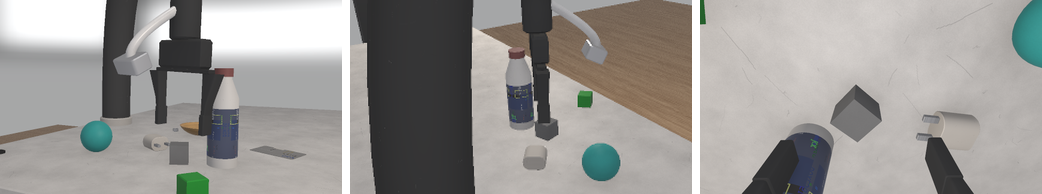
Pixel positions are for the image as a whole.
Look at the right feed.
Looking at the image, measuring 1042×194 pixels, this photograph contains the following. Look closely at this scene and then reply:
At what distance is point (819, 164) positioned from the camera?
13.9cm

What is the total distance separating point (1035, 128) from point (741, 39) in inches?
11.93

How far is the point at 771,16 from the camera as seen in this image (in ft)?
0.417

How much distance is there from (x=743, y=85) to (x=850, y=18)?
11.3 cm

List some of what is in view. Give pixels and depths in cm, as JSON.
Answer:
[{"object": "charger", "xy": [951, 129], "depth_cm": 15.1}, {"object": "block", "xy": [856, 113], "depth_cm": 13.4}]

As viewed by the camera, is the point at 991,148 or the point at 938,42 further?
the point at 991,148

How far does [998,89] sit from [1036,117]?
0.063 meters

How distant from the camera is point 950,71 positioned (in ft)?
0.501

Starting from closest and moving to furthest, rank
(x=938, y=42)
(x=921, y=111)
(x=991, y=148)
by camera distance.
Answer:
(x=938, y=42), (x=921, y=111), (x=991, y=148)

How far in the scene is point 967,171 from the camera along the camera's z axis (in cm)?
21.4

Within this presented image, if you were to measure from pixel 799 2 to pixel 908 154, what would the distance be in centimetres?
18.4

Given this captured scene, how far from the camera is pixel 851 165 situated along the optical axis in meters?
0.201

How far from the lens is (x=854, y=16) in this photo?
0.424 ft

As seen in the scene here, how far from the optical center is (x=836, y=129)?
0.177m

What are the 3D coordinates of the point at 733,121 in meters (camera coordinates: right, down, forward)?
(-0.138, 0.024, 0.167)

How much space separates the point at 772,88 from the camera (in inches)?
6.03

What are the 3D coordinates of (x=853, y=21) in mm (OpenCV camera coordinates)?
(-14, -59, 131)

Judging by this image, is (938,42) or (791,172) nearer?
(791,172)
